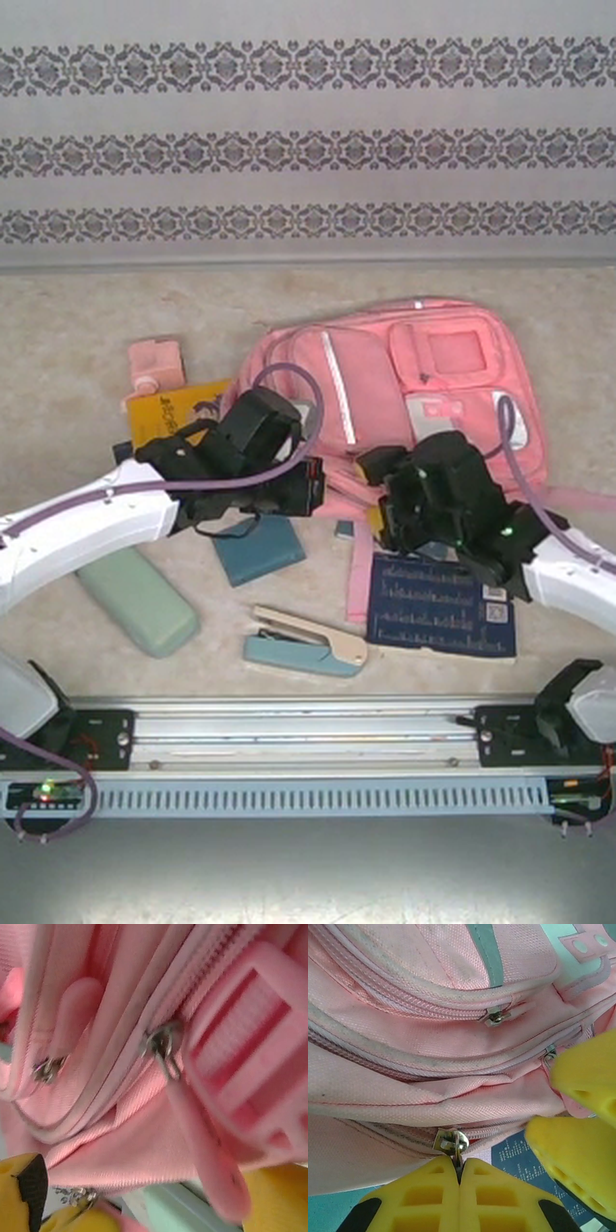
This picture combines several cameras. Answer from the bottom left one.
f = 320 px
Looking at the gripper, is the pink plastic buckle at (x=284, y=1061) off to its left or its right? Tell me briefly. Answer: Hmm, right.
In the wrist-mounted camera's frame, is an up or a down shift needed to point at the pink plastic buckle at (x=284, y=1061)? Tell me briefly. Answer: Looks like up.
